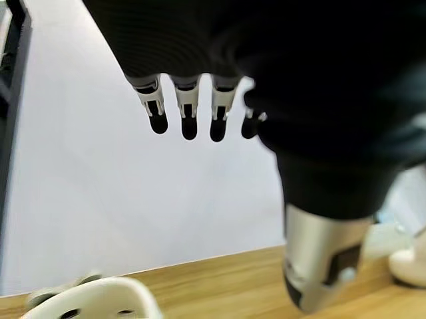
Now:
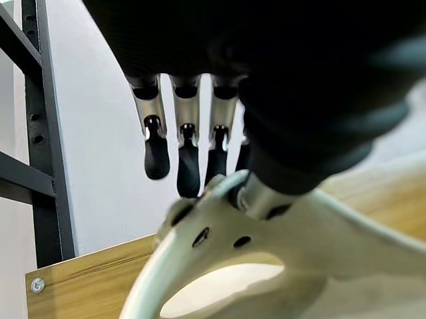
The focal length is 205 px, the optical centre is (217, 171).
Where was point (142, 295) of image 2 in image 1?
out of view
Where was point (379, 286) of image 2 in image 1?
out of view
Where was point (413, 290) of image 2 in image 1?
out of view
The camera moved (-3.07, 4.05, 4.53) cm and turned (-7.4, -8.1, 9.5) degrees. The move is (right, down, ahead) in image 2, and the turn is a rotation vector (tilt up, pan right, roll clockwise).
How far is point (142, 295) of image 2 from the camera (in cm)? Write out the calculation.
Same point in image 1: out of view, so can't triangulate
Estimated depth ~ 11.8 cm
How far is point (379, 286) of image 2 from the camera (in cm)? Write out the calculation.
Same point in image 1: out of view, so can't triangulate
Estimated depth ~ 12.1 cm
